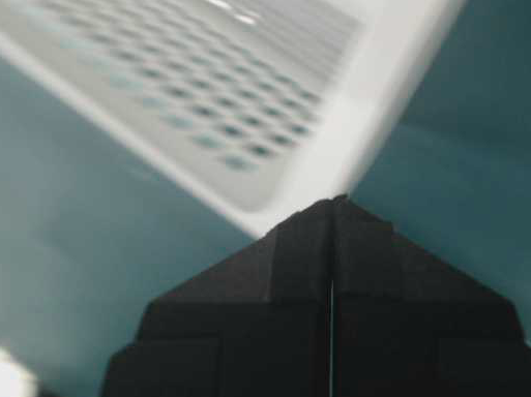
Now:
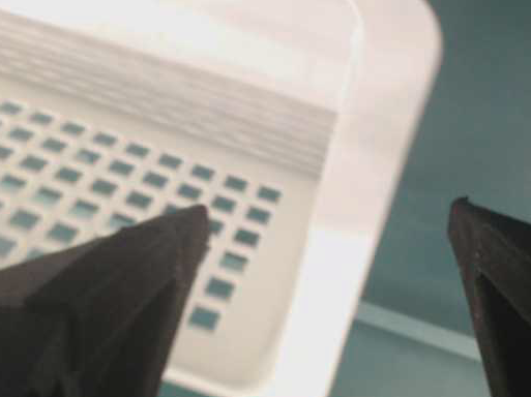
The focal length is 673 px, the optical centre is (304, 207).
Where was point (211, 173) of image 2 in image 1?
[272, 77]
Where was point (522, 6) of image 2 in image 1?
out of view
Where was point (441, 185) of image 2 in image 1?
[474, 142]
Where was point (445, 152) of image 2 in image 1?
[485, 109]
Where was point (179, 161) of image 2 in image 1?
[247, 60]
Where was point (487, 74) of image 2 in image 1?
out of view
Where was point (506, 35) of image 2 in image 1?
out of view
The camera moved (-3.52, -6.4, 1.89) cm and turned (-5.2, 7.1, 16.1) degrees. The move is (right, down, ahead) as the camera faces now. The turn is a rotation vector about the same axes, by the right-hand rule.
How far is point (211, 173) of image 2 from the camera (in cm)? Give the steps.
Same point in image 1: (272, 77)
Lens distortion: small
With the camera's turn undone = (272, 77) rotated by (5.2, -7.1, -16.1) degrees = (142, 37)
Disparity in y = 37 - 173 = -136 px
Pixels from centre = 37 - 207 = -170 px
Depth = (focal length × move down - pixels from centre × move ahead) / disparity = (673 × (-6.4) - (-170) × 1.89) / (-136) = (-4307.2 - (-321.3)) / (-136) = -3985.9 / (-136) = 29.3 cm
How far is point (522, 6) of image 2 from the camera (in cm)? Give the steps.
Same point in image 1: out of view, so can't triangulate
Depth by eye ≈ 25.1 cm
